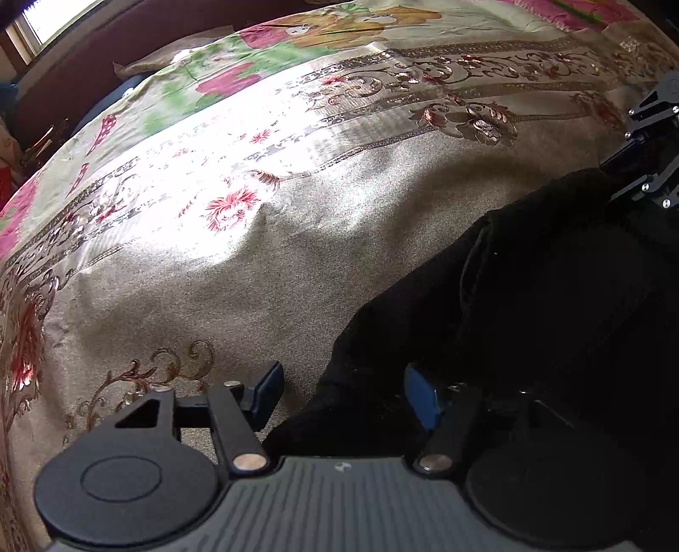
Comparing the spot at 398,222 with the spot at 417,77, the object at greater depth is the spot at 417,77.
From the lens, the spot at 77,313 is about 18 centimetres away.
In this image, the depth of the spot at 92,157 is roughly 35 centimetres.
Of the spot at 177,104 and the spot at 524,174, the lower depth value goes to the spot at 524,174.
The spot at 112,179 sits 29 centimetres from the camera.
